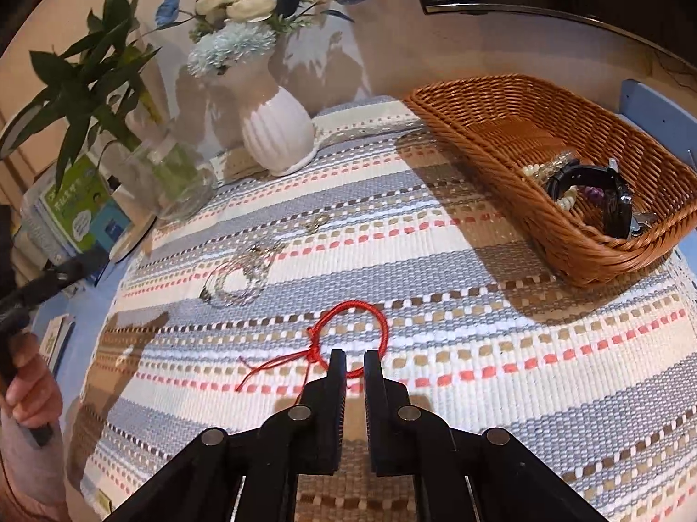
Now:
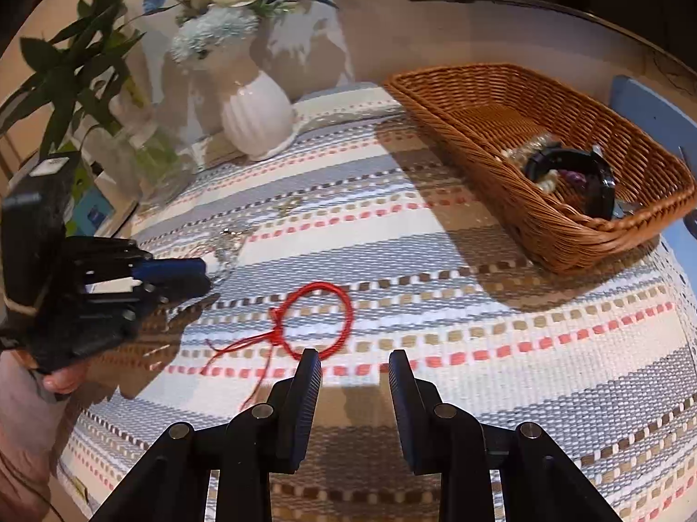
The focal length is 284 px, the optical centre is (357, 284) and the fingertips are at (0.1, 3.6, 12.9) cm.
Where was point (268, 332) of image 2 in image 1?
[304, 350]
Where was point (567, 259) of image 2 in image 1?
[588, 275]
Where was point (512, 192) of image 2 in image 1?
[539, 213]
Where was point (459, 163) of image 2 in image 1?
[481, 180]
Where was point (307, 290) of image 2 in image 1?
[341, 308]
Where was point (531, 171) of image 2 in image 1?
[554, 189]
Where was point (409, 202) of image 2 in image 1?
[436, 220]
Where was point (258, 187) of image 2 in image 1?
[282, 203]
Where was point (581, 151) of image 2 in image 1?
[598, 166]
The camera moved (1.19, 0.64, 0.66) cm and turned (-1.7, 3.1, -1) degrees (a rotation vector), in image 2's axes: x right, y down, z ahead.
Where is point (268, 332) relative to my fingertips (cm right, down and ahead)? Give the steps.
In image 1: (304, 350)
Lens distortion: too large to triangulate
Depth by eye ~ 17.8 cm
Right of the camera ~ -5.8 cm
Down from the camera ~ 3.1 cm
From the fingertips = (right, down, depth) - fingertips = (-5.8, 3.1, 17.8) - (0.1, 3.6, 12.9) = (-5.9, -0.5, 4.9) cm
Between the fingers? no
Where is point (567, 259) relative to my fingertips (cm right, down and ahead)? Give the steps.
In image 1: (588, 275)
Lens distortion: too large to triangulate
Depth by eye ~ 11.5 cm
Right of the camera ~ 10.7 cm
Down from the camera ~ -1.3 cm
From the fingertips = (right, down, depth) - fingertips = (10.7, -1.3, 11.5) - (0.1, 3.6, 12.9) = (10.6, -4.9, -1.4) cm
Between the fingers? no
